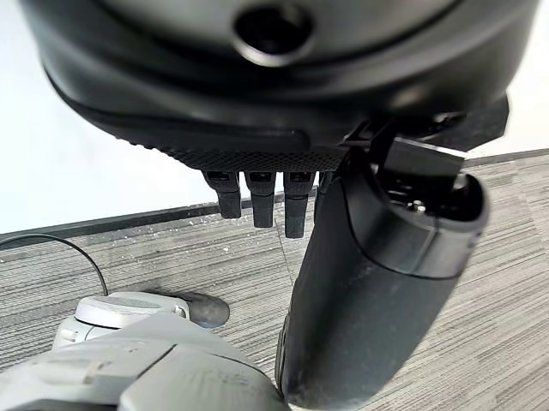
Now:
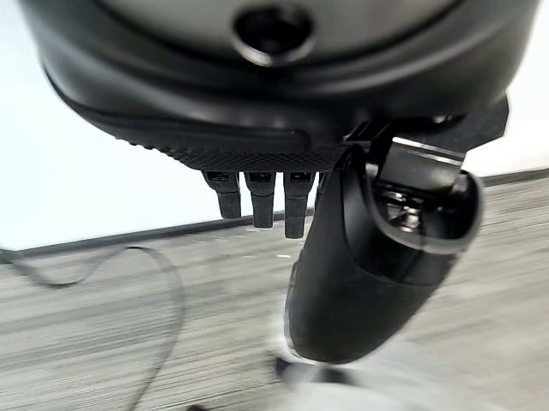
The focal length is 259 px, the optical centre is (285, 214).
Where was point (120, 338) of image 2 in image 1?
hidden
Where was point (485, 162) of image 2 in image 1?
hidden
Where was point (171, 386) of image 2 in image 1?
hidden
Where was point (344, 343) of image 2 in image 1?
on the gripper
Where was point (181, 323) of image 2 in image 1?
hidden
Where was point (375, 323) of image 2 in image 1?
on the gripper
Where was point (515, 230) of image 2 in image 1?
hidden
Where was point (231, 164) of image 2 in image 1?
on the gripper
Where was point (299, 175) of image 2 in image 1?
on the gripper
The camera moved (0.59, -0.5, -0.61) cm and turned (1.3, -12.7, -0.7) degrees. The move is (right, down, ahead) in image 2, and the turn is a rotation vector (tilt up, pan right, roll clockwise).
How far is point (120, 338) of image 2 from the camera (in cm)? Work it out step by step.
Match in image 1: hidden, so can't triangulate
Depth ≈ 51.7 cm
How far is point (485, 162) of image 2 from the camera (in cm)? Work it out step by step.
Match in image 1: hidden, so can't triangulate
Depth ≈ 66.3 cm
